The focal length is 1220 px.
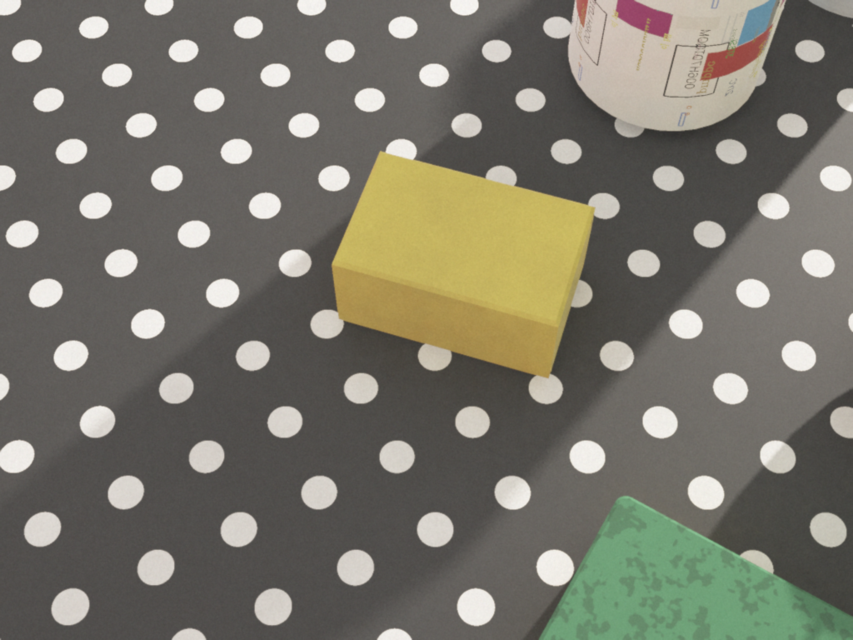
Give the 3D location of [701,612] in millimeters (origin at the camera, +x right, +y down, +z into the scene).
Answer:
(68, 73, 302)

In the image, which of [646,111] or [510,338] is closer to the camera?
[510,338]

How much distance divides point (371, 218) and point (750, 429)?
12.6 centimetres

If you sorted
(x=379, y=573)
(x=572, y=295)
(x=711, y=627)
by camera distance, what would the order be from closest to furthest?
1. (x=711, y=627)
2. (x=379, y=573)
3. (x=572, y=295)

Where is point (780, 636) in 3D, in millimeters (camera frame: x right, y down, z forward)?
(87, 78, 299)

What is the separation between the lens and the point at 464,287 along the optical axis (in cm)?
34.1

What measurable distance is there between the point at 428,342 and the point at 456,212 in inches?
1.64

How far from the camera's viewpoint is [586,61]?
0.40 m

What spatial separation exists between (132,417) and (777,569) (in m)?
0.19

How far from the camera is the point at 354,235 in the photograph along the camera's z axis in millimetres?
349

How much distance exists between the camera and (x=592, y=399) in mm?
361

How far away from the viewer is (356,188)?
1.307 ft

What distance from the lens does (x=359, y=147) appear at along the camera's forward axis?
407 millimetres

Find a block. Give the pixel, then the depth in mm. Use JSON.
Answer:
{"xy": [462, 262], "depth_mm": 345}

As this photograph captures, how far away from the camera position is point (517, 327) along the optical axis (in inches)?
13.48

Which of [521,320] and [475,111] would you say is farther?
[475,111]

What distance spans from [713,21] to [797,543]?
15.2cm

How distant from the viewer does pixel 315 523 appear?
1.121ft
